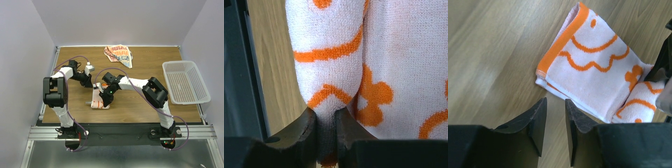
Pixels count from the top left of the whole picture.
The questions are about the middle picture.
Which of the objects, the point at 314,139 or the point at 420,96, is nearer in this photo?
the point at 314,139

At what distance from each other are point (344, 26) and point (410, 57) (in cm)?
4.6

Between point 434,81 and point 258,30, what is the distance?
181 millimetres

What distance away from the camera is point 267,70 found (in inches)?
8.35

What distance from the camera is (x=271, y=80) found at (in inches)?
8.35

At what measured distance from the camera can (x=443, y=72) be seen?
110mm

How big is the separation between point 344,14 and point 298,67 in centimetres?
4.3

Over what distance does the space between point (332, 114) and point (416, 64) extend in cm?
6.1

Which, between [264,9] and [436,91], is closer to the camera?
[436,91]

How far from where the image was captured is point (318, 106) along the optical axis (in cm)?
11.4

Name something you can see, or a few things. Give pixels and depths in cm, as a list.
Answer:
- folded towel (325, 51): 10.7 cm

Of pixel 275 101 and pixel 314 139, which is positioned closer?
pixel 314 139

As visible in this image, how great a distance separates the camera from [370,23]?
122 mm

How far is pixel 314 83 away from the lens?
0.11 m

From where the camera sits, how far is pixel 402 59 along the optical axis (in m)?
0.12

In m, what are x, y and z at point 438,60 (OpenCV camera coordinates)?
(0.061, -0.014, 0.109)

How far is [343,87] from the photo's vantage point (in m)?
0.12

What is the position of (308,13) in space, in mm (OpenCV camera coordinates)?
(-16, -39, 104)
